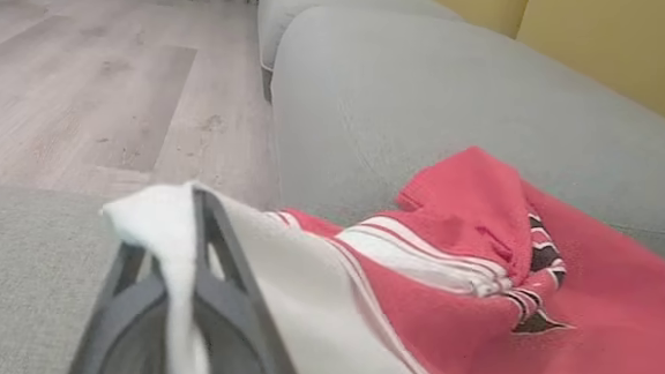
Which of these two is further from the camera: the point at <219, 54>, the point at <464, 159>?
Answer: point at <219, 54>
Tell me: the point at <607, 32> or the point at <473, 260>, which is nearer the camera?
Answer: point at <473, 260>
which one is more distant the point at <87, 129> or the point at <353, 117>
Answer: point at <87, 129>
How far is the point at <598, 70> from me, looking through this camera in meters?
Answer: 1.28
